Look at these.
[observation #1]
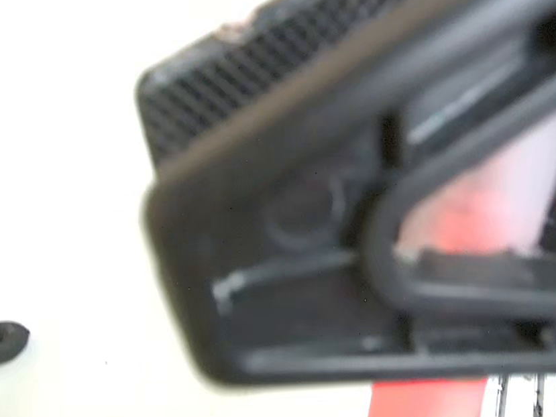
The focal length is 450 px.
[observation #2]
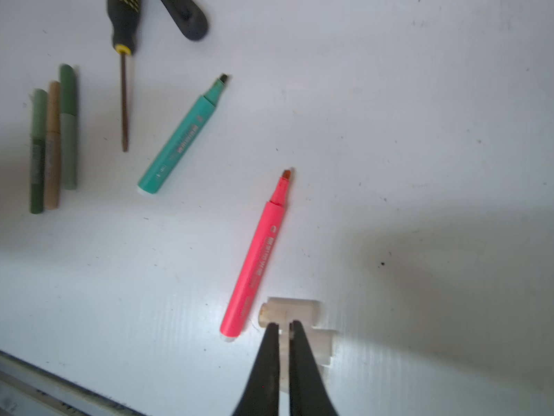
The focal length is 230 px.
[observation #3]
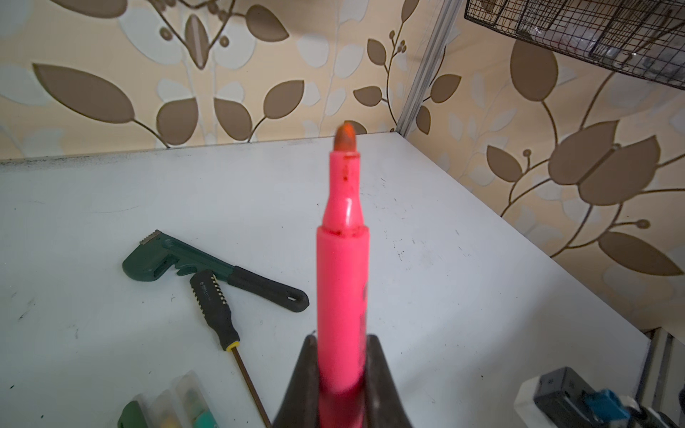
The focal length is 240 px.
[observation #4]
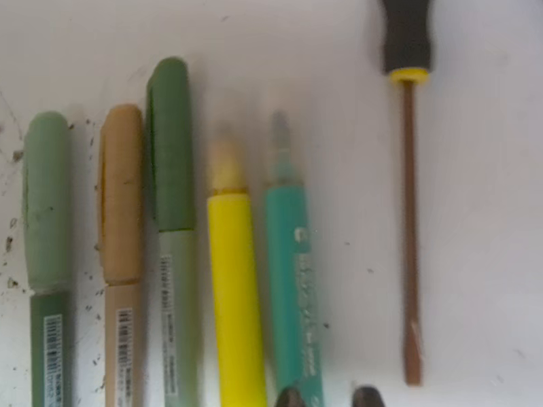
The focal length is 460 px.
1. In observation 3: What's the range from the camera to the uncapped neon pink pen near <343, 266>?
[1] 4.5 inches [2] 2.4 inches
2
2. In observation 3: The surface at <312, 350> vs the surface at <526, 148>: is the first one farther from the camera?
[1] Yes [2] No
2
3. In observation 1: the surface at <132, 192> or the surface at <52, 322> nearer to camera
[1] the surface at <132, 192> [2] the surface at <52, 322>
2
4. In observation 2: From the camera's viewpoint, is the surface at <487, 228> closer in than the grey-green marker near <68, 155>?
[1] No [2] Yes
2
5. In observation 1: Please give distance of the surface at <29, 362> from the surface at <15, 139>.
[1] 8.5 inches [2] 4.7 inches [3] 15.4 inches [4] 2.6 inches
1
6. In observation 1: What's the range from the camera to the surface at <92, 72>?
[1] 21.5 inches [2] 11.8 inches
1
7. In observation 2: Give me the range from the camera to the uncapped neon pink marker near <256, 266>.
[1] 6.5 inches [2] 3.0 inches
1
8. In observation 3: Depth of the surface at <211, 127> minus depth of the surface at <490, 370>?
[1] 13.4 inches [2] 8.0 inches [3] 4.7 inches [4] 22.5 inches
2
